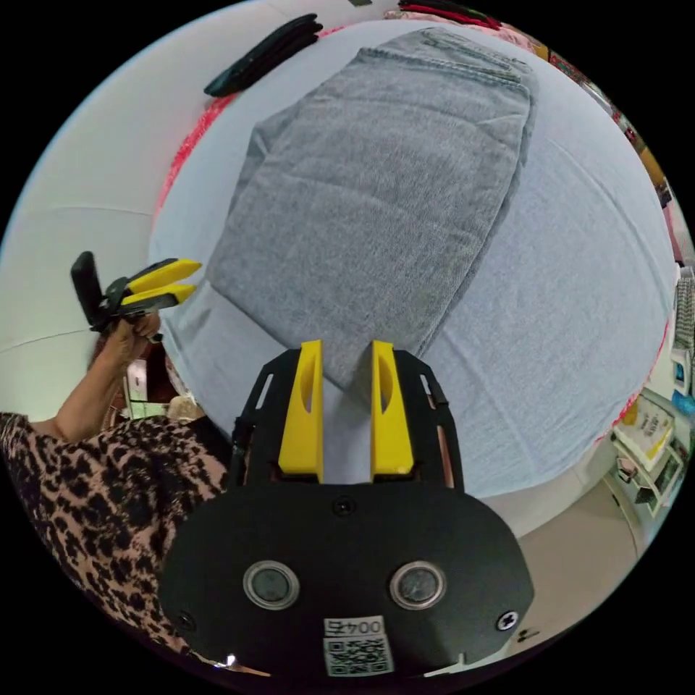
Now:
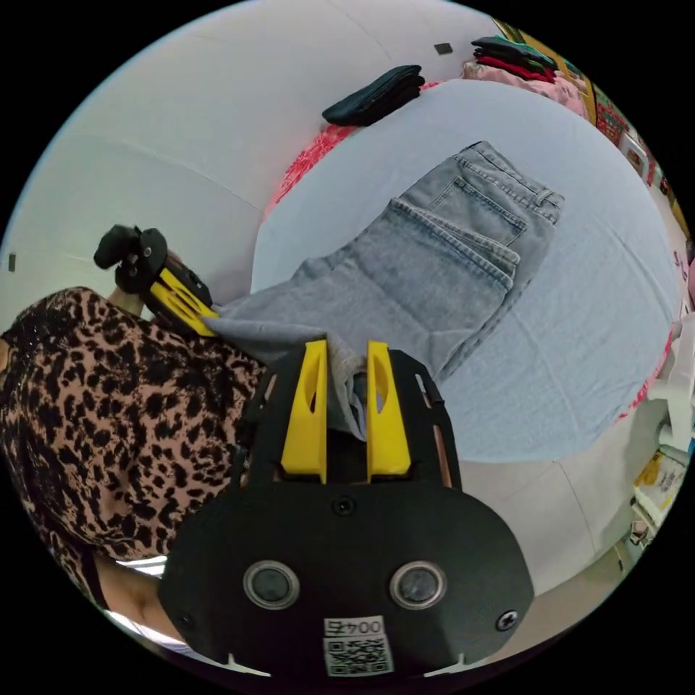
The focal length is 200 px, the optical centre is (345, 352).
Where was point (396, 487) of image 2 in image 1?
on the gripper
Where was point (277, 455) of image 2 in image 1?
on the gripper
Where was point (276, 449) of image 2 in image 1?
on the gripper
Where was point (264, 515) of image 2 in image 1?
on the gripper
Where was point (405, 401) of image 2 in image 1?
on the gripper
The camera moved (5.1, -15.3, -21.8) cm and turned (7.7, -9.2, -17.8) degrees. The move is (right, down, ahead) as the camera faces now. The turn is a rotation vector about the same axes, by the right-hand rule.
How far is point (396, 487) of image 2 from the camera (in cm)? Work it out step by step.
Same point in image 1: it moves with the camera, so can't triangulate
Depth by eye ≈ 4.8 cm
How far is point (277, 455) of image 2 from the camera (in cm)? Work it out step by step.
Same point in image 1: it moves with the camera, so can't triangulate
Depth by eye ≈ 6.2 cm
